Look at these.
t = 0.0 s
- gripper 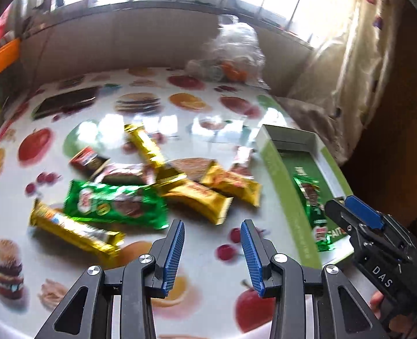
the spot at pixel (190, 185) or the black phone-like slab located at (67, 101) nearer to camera the spot at pixel (190, 185)
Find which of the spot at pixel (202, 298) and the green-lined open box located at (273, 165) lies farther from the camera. the green-lined open box located at (273, 165)
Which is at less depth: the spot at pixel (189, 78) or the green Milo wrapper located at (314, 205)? the green Milo wrapper located at (314, 205)
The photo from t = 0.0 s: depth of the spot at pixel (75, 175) 7.6 inches
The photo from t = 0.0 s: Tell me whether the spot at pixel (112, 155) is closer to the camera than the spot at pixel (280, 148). yes
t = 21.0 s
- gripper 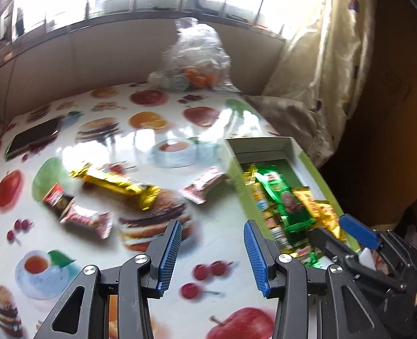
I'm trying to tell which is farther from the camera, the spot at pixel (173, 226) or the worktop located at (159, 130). the worktop located at (159, 130)
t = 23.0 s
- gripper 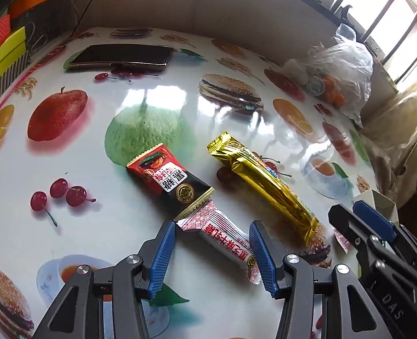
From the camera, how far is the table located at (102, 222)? 4.3 inches
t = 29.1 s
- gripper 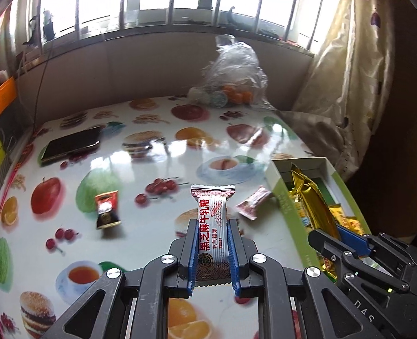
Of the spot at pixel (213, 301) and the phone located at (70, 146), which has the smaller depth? the spot at pixel (213, 301)
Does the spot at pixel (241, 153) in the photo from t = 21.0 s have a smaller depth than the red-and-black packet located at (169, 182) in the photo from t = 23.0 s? no
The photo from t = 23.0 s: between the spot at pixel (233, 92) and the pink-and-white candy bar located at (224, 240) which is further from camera the spot at pixel (233, 92)
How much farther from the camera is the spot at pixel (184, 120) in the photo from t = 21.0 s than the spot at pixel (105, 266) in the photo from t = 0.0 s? 8.2 inches
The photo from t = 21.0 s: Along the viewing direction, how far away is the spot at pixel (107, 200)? 8.1 inches
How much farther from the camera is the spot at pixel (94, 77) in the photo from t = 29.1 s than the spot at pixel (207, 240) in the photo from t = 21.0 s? 7.7 inches
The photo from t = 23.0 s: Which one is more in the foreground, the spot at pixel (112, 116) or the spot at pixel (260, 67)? the spot at pixel (112, 116)
